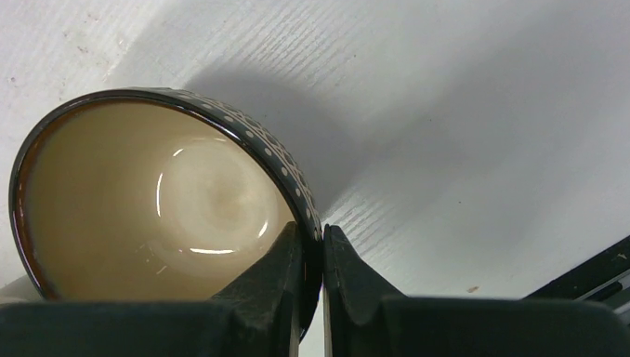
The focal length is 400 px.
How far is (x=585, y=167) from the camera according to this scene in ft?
0.552

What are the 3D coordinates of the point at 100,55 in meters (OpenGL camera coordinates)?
(-0.098, 0.057, -0.185)

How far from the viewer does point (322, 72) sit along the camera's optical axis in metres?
0.173

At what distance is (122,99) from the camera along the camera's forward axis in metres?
0.121

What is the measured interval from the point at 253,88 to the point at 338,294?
0.396 feet

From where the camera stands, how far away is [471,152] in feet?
0.569

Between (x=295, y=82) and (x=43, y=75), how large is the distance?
0.123 meters

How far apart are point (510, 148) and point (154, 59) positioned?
16.2 cm

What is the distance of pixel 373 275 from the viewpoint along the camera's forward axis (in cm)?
9.4

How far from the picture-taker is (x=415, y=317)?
0.107 ft

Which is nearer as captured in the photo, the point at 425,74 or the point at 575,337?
the point at 575,337

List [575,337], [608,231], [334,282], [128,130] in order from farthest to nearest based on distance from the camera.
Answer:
[608,231] > [128,130] > [334,282] > [575,337]

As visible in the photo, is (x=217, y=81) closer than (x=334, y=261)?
No

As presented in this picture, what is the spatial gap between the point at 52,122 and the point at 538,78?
0.178 meters

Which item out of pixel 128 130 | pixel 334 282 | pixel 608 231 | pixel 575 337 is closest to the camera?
pixel 575 337

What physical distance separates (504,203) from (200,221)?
137 millimetres

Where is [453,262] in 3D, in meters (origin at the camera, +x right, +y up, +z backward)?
(0.066, -0.040, -0.190)

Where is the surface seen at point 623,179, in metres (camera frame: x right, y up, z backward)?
(0.131, -0.001, -0.167)

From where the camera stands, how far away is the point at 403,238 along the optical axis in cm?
19.0

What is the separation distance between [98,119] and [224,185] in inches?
2.21

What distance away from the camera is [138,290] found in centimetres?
17.1

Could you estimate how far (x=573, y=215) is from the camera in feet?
0.574

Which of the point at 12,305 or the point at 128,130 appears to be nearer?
the point at 12,305
